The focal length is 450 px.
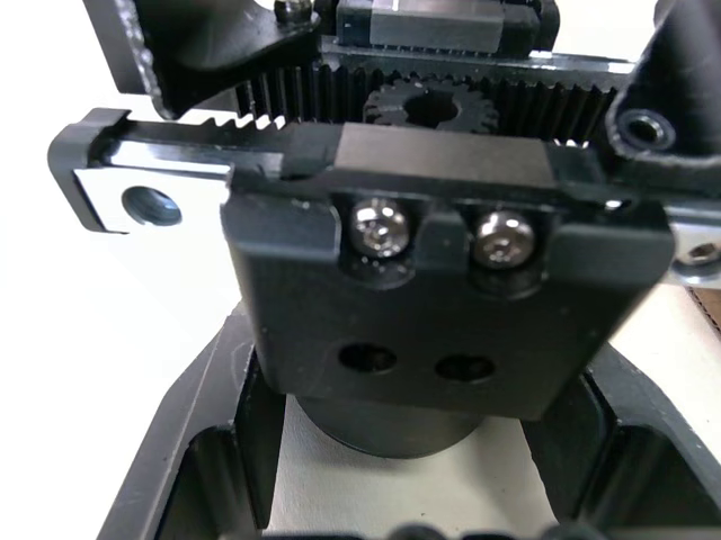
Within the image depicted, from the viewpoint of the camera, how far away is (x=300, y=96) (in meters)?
0.067

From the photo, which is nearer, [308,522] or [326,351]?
[326,351]

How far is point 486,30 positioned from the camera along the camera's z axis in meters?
0.066

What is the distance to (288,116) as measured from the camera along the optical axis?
0.226ft

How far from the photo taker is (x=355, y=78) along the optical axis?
0.066 metres

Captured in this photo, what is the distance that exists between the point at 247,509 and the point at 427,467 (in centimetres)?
4.0

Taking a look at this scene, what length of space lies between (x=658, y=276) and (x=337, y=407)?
2.05 inches

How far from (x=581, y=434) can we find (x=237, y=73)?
0.072 meters

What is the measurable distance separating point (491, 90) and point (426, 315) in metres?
0.038

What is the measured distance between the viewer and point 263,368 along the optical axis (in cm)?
5.9

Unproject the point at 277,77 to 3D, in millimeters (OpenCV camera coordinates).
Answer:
(-12, -28, 65)

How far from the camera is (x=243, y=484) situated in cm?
6.2

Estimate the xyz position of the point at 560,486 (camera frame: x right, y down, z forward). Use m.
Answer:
(0.032, 0.034, 0.069)

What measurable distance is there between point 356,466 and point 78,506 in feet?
0.175

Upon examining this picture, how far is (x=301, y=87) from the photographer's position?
0.216 ft

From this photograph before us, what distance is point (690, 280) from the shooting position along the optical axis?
63 millimetres

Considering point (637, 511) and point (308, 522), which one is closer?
point (637, 511)

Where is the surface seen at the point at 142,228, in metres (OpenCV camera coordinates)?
(-0.031, -0.006, 0.064)

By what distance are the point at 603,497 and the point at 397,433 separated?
0.105 ft

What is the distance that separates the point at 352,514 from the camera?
0.279 ft
